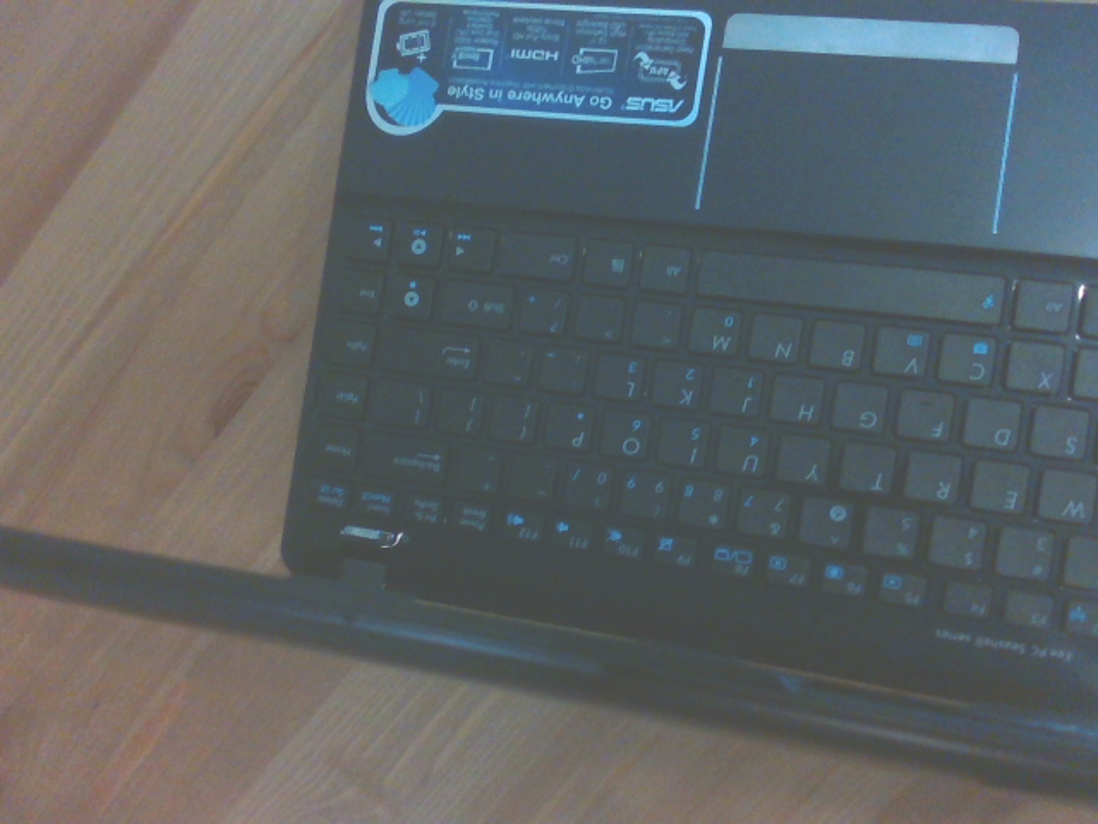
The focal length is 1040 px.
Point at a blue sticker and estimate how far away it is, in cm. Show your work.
Position in the image: (530, 67)
Opposite edges: (369, 67), (704, 67)
Size in the image = 704 - 369 = 335 px
True size ≈ 11.2 cm
Distance from the camera = focal length * true size / size in the image = 1040 * 11.2 / 335 = 34.8 cm
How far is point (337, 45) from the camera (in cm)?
36.8
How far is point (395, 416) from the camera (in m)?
0.348
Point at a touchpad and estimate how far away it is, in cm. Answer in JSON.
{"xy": [858, 146], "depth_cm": 32.2}
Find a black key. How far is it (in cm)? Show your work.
Position in the image: (721, 447)
Opposite edges: (718, 450), (764, 454)
Size in the image = sqrt((764 - 718)^2 + (454 - 450)^2) = 46 px
True size ≈ 1.4 cm
Distance from the camera = focal length * true size / size in the image = 1040 * 1.4 / 46 = 31.7 cm
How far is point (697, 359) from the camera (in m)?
0.329
